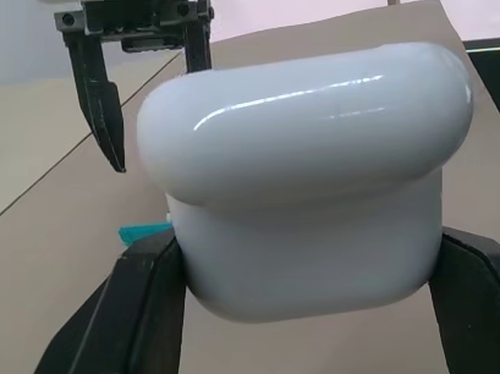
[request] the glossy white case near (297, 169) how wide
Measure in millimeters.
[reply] about 46 millimeters
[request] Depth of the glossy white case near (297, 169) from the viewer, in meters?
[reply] about 0.070 meters
